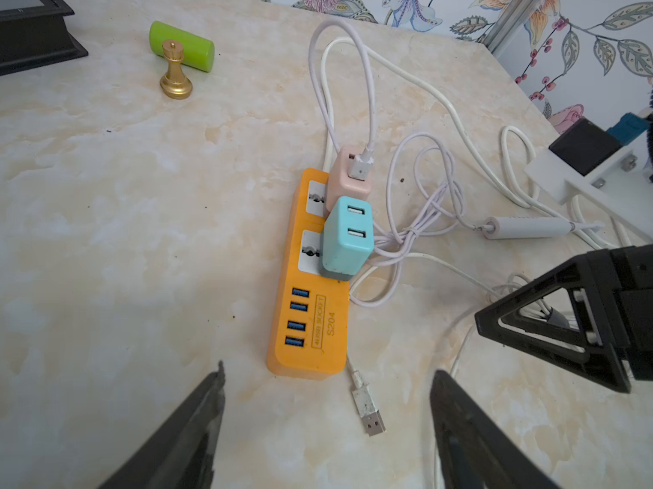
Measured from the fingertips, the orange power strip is 9.6 centimetres away.
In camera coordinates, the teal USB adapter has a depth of 18.3 centimetres.
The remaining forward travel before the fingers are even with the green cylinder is 28.4 centimetres.
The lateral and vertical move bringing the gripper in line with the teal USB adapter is 1.2 centimetres to the right and 0.6 centimetres up.
